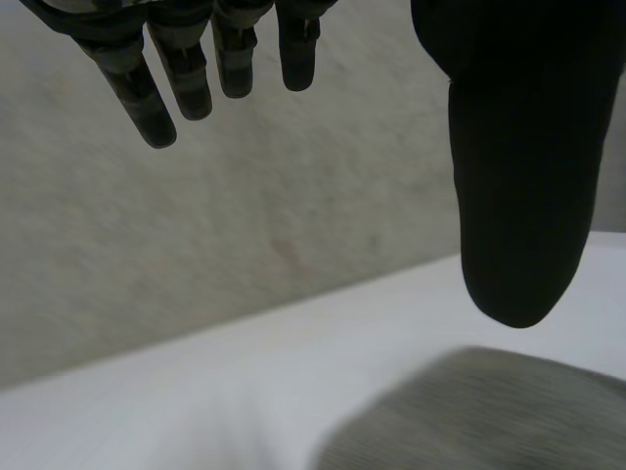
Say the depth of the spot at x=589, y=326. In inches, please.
Approximately 16.1 inches.

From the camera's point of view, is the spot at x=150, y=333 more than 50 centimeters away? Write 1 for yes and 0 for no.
1

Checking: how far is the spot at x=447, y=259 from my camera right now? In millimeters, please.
Close to 782 millimeters.

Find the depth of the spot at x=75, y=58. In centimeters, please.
Its depth is about 54.9 centimeters.

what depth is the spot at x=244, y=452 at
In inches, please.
Roughly 12.6 inches from the viewpoint.

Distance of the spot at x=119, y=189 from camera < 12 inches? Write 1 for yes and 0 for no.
0

